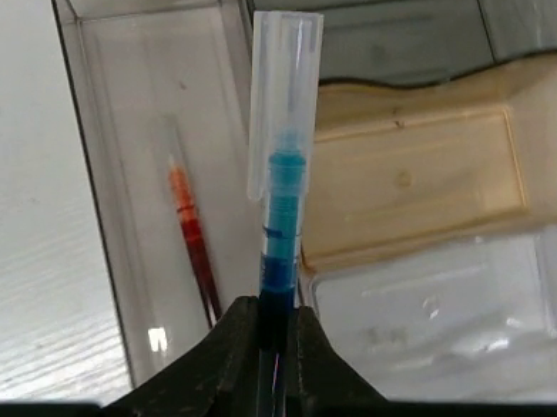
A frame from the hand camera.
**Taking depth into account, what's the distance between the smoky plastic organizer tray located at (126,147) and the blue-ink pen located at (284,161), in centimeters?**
Roughly 18.5 centimeters.

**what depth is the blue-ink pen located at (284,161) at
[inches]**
It's about 5.0 inches away.

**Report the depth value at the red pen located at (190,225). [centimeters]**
I'd say 28.5 centimeters.

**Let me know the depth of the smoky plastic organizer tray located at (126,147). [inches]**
The smoky plastic organizer tray located at (126,147) sits about 11.5 inches away.

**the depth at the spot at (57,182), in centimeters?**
28.7 centimeters, roughly.

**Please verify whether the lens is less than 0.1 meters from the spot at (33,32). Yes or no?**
no

